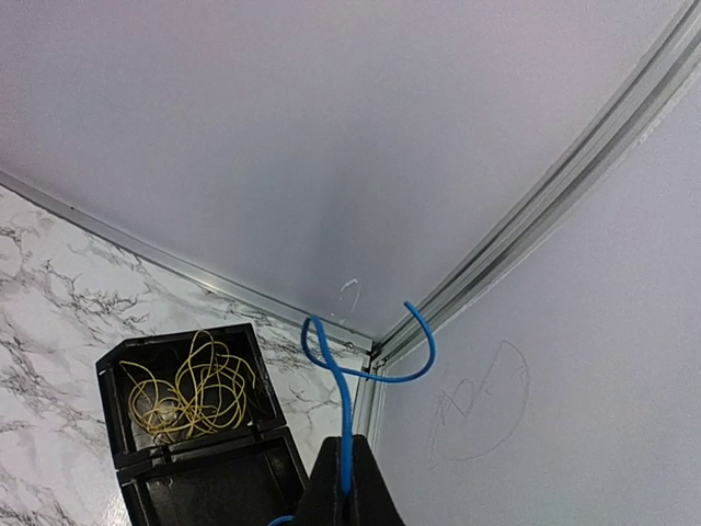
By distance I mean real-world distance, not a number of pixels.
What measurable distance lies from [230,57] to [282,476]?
0.43 m

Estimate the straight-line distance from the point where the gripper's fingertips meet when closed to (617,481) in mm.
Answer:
207

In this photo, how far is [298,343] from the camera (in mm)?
506

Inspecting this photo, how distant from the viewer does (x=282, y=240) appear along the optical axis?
460 mm

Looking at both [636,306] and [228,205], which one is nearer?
[636,306]

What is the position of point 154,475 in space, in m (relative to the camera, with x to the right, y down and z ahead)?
(-0.190, 0.219, 0.311)

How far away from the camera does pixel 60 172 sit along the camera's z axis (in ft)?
1.42

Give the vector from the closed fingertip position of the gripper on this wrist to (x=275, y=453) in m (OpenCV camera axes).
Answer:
(-0.071, 0.155, 0.272)

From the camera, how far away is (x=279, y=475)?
366mm

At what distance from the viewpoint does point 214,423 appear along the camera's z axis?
1.264ft

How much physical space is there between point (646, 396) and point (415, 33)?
12.62 inches

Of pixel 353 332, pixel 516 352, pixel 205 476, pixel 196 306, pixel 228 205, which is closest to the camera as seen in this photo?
pixel 516 352

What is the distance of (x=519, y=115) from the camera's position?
0.992ft

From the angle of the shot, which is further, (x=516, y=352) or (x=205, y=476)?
(x=205, y=476)

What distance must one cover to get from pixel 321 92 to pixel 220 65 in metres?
0.10

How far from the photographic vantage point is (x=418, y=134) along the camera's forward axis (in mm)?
337

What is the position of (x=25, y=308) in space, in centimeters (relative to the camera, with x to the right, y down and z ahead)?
(-39.5, 6.1, 35.6)

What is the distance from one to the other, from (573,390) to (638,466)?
8.6 centimetres

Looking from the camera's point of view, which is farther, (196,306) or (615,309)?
(196,306)

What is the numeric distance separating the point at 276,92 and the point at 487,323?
320mm

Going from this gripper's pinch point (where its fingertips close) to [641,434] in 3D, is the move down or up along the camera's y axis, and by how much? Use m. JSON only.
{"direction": "down", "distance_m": 0.057}

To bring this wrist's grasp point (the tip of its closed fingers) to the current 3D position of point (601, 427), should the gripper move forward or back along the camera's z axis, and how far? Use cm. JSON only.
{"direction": "forward", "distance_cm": 10.5}

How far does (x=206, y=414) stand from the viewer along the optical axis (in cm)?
38.9

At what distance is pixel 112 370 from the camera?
33.5cm

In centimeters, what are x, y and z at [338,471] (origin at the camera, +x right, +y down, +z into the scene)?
(0.0, 4.7, 7.5)

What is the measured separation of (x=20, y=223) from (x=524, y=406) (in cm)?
66.5

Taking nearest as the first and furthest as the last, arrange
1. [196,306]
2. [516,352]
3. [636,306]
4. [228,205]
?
[636,306] → [516,352] → [228,205] → [196,306]
